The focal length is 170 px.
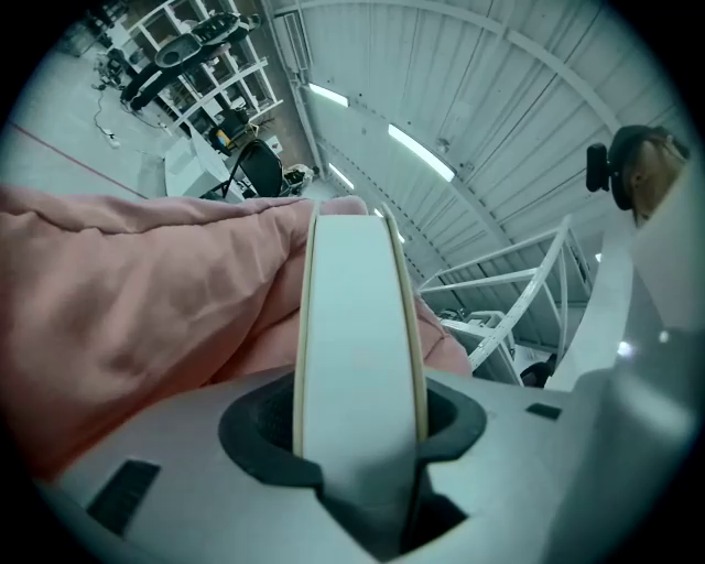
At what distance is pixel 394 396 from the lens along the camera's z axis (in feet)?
0.221

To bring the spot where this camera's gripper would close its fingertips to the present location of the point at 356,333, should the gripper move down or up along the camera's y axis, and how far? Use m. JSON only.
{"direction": "up", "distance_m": 0.028}

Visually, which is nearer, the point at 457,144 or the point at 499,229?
the point at 457,144

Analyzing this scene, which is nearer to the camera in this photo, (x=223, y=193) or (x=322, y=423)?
(x=322, y=423)

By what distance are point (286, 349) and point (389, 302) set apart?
0.256m

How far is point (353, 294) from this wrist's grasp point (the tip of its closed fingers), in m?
0.051

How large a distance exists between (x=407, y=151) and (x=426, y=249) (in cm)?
249.1

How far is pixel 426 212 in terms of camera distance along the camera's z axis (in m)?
3.358

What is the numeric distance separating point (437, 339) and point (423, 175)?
10.653ft

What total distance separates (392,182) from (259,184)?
12.357 ft

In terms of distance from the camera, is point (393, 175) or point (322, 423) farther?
point (393, 175)

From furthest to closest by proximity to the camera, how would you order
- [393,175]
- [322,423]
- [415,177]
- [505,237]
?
[393,175] → [415,177] → [505,237] → [322,423]

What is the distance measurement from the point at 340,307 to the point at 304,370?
0.118 ft

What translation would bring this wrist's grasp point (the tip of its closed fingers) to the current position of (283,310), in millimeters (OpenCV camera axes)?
(-125, -4, 160)

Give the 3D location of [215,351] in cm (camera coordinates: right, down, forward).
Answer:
(-13.9, 7.2, 13.4)

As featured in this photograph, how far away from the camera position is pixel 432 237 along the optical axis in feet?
12.517

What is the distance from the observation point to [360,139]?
3.227 meters

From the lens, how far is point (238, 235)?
0.497ft

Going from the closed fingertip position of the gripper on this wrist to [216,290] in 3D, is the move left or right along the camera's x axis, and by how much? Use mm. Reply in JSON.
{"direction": "left", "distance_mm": 123}

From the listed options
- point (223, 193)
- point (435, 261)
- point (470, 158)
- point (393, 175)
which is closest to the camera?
point (223, 193)

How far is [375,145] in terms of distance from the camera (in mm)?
3068

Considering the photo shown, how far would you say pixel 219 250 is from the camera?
0.127 metres

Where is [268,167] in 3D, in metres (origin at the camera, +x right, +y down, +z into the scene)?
(-0.394, -0.534, 0.645)

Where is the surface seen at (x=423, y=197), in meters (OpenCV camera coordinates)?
(1.487, -1.751, 3.112)

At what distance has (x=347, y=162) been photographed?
440.0cm

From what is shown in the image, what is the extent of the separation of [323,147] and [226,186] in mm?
4990

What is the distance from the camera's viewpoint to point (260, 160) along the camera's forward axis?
2.165 ft
